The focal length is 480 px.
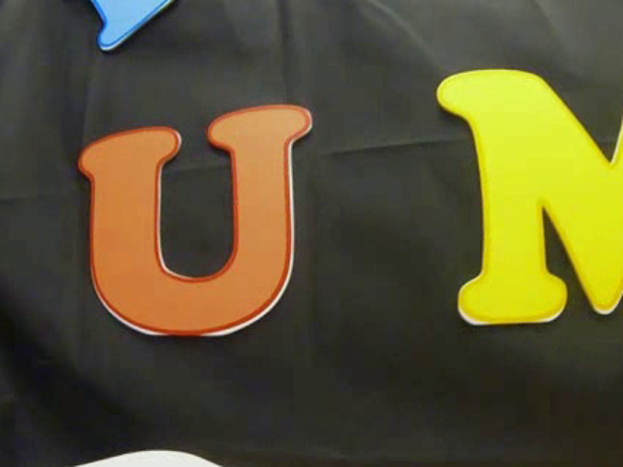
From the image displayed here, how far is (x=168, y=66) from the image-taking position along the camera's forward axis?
57.1 centimetres

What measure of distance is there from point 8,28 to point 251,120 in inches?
20.60

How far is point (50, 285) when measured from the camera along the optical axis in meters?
0.53

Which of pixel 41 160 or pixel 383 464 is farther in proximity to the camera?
pixel 41 160

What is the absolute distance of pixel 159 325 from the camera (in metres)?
0.51

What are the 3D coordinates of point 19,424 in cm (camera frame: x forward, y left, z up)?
(52.8, 42.9, -29.9)

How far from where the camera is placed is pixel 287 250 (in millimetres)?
496

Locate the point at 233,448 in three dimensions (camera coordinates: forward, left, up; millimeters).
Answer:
(478, 88, -281)

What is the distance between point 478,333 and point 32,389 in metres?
0.58

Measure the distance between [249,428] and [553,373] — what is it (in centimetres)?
34.2

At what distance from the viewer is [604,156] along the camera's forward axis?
41.8 centimetres

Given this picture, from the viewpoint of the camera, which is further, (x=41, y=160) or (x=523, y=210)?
(x=41, y=160)

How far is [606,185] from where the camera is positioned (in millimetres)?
413

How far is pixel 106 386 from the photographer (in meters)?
0.51

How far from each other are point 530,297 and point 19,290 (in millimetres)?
616

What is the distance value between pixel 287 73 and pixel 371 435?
1.573 feet

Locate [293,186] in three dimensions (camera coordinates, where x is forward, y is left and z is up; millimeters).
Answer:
(507, 19, 59)

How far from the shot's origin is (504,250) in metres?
0.44

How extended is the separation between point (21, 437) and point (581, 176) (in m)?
0.82

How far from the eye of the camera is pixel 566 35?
448mm
